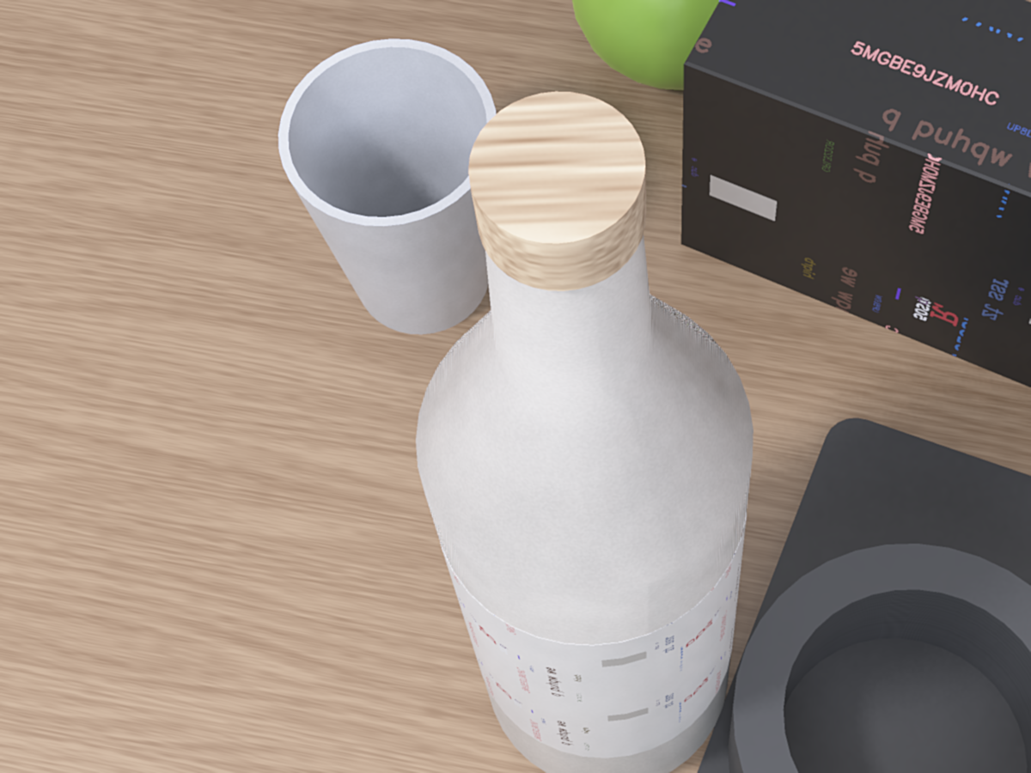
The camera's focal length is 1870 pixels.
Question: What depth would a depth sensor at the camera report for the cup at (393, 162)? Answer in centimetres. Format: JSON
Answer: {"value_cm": 63.2}

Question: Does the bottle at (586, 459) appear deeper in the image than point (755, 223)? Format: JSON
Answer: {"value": false}

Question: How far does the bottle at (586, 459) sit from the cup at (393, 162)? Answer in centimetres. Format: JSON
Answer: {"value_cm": 27.6}

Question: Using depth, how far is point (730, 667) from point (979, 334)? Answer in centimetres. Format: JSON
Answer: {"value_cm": 13.5}

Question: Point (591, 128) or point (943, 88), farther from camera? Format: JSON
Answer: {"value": "point (943, 88)"}

